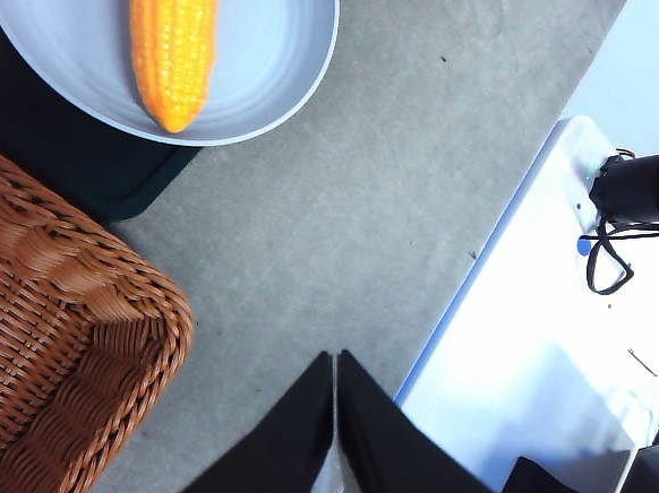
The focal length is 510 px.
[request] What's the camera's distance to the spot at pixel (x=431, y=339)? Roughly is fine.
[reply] approximately 41 cm
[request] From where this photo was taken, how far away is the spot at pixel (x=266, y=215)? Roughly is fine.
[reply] approximately 35 cm
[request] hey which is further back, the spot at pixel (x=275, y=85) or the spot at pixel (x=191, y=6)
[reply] the spot at pixel (x=275, y=85)
